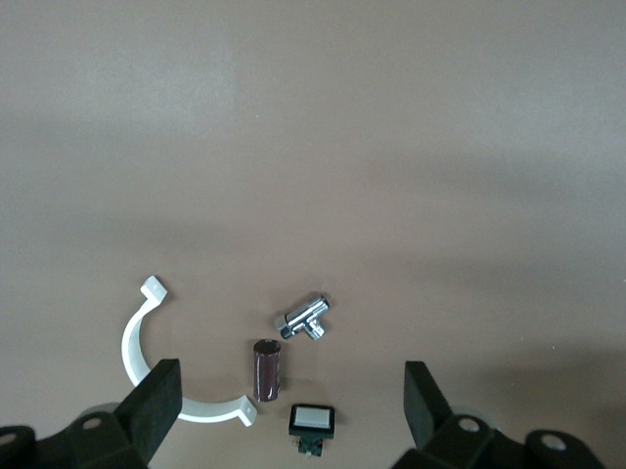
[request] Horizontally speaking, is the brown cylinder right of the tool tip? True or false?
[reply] False
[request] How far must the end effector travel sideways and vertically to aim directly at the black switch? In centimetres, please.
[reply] Right by 0.7 cm, down by 16.3 cm
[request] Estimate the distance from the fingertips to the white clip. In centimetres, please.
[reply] 33.2 cm
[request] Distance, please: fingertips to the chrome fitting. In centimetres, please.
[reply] 22.6 cm
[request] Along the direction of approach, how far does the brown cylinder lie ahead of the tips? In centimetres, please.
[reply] 23.0 cm
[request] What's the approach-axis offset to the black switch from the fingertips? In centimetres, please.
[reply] 23.8 cm
